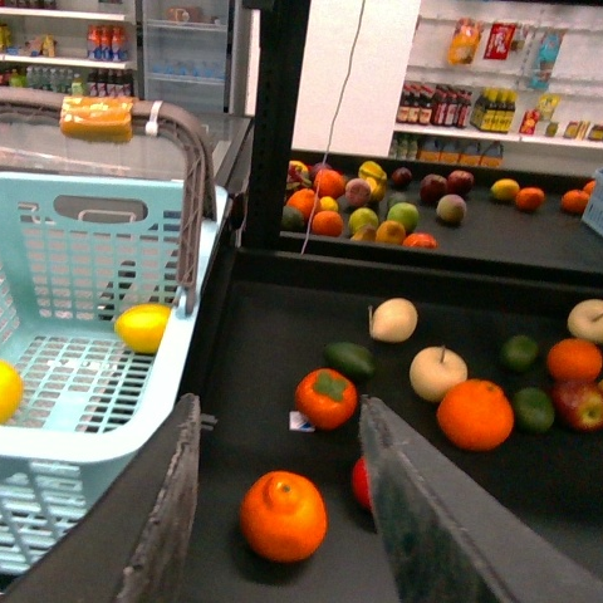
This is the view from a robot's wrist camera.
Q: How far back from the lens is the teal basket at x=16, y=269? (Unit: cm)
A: 58.7 cm.
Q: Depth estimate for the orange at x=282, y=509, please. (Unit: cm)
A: 51.8 cm.
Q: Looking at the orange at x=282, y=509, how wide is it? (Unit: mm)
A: 93 mm.
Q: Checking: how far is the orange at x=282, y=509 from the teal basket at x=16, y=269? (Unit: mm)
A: 403 mm.
